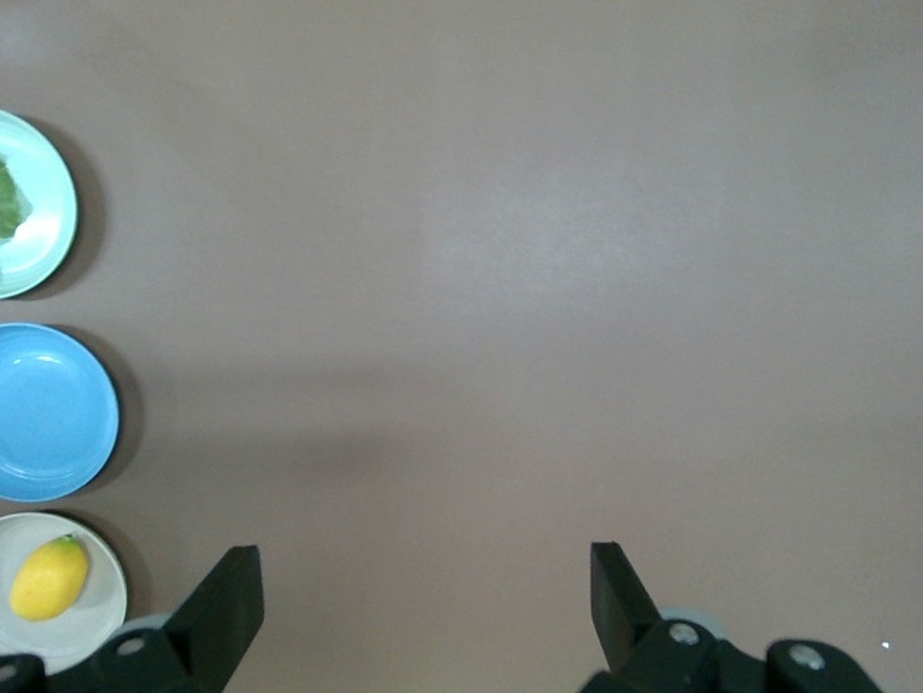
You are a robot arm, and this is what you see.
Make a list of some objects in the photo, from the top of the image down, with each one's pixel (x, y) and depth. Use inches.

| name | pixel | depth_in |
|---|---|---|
| green leafy vegetable | [12, 205] | 23.0 |
| white plate | [41, 243] | 23.1 |
| blue plate | [59, 413] | 24.2 |
| yellow lemon | [51, 581] | 23.2 |
| white plate | [100, 609] | 25.0 |

